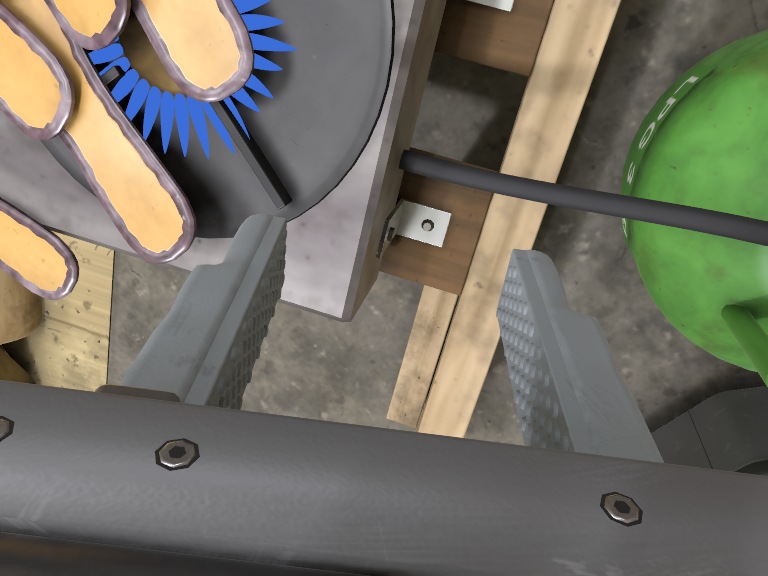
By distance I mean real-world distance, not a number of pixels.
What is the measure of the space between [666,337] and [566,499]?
650mm

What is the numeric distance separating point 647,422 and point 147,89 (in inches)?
24.01

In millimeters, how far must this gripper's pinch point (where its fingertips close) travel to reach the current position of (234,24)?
220

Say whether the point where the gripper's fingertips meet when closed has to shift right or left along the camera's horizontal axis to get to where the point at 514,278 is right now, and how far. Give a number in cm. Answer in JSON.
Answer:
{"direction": "right", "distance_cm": 2.9}

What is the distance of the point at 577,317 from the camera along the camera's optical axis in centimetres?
13.2

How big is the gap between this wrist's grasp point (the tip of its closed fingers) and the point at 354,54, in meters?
0.208

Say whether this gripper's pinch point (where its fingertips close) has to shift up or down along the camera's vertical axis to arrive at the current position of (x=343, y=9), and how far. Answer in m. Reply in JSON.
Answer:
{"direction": "up", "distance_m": 0.139}

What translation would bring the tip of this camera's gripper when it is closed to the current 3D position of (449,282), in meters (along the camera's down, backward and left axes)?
(0.001, -0.329, -0.049)

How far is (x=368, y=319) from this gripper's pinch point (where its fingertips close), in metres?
0.564

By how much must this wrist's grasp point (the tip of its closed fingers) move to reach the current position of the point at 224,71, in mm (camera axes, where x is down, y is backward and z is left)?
(-109, -169, 88)

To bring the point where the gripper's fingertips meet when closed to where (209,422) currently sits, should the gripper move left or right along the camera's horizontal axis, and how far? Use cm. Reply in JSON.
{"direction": "left", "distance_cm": 2.4}

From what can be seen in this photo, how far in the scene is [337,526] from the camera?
0.211 feet

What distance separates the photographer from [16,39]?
34.9 cm

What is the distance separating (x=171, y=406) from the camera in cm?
7.6

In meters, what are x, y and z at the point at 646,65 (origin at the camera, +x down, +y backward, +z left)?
(-0.201, -0.567, -0.238)

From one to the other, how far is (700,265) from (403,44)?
252 millimetres

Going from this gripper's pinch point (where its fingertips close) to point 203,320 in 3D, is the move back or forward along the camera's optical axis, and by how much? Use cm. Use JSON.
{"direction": "back", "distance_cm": 5.0}

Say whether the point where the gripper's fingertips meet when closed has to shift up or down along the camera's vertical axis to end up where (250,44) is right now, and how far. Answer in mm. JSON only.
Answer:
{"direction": "up", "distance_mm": 121}

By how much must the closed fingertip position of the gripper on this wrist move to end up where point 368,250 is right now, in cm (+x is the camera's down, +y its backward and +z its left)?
(-1.8, -22.4, 1.3)

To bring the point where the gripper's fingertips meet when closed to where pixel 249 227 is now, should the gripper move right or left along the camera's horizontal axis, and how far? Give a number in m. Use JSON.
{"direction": "left", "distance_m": 0.035}
